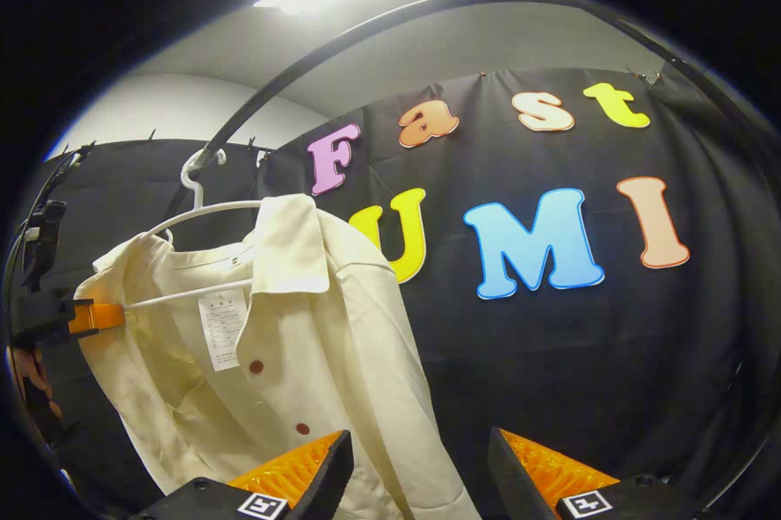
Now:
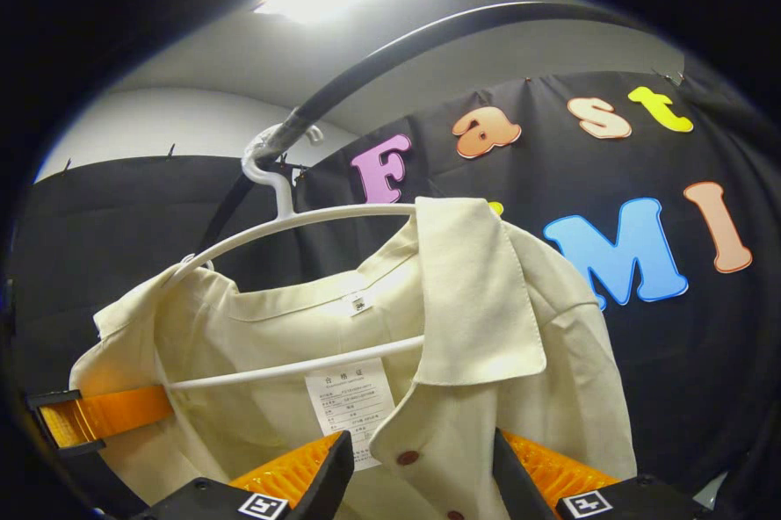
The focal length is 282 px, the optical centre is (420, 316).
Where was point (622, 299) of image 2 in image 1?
[533, 284]
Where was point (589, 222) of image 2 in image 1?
[507, 209]
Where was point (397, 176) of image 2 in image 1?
[344, 162]
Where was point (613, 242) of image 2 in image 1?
[529, 230]
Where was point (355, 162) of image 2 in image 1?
[311, 147]
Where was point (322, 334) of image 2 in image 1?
[212, 278]
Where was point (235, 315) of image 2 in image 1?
[169, 265]
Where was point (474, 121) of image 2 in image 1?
[420, 113]
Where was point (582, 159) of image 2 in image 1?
[514, 150]
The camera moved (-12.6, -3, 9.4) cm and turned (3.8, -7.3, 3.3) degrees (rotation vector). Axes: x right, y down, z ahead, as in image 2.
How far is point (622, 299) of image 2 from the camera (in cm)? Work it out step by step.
In image 1: (533, 284)
Lens distortion: too large to triangulate
Depth by eye ≈ 58.5 cm
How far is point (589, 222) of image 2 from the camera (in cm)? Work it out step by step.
In image 1: (507, 209)
Lens distortion: too large to triangulate
Depth by eye ≈ 60.9 cm
